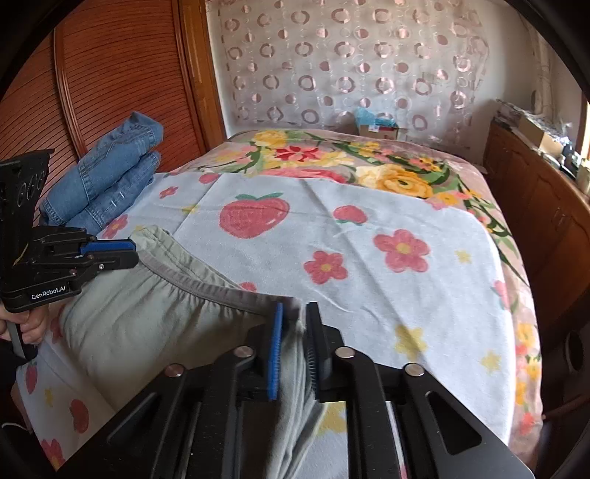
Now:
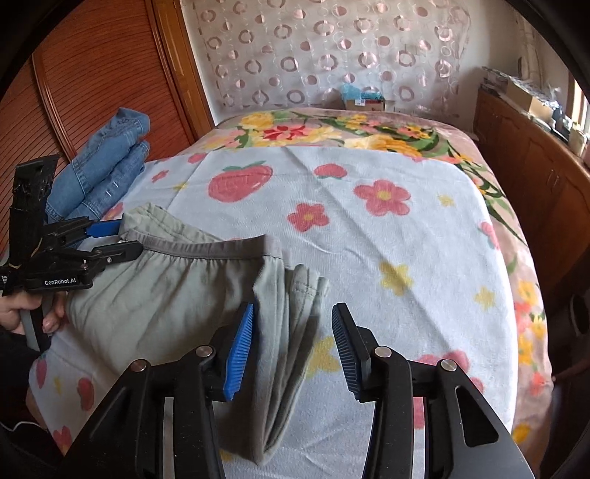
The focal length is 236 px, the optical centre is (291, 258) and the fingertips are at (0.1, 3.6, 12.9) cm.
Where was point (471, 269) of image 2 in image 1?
[481, 332]
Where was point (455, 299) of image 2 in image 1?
[464, 363]
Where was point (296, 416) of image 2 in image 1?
[303, 470]
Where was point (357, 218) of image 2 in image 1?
[376, 273]
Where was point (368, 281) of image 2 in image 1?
[383, 345]
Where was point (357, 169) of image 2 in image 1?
[378, 214]
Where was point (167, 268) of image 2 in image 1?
[175, 304]
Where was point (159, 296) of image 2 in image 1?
[166, 334]
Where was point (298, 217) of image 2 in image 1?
[315, 266]
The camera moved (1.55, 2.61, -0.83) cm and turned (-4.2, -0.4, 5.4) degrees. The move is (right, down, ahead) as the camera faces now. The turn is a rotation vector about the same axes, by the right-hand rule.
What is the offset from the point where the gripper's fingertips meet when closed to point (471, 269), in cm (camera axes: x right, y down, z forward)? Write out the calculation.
Match in image 1: (481, 332)
Lens distortion: too large to triangulate
Estimated depth ≈ 14.5 cm
Right of the camera ≈ 14.2 cm
Down from the camera ≈ 0.9 cm
Offset = (right, down, depth) - fingertips = (14.2, 0.9, 14.5) - (0.1, 3.6, 12.9) = (14.1, -2.7, 1.6) cm
Would closing now pinch that exact spot? no
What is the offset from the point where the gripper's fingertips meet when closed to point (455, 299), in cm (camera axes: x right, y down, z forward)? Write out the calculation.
Match in image 1: (464, 363)
Lens distortion: too large to triangulate
Estimated depth ≈ 13.5 cm
Right of the camera ≈ 11.7 cm
Down from the camera ≈ 2.9 cm
Offset = (right, down, depth) - fingertips = (11.7, 2.9, 13.5) - (0.1, 3.6, 12.9) = (11.6, -0.7, 0.6) cm
Would closing now pinch that exact spot? no
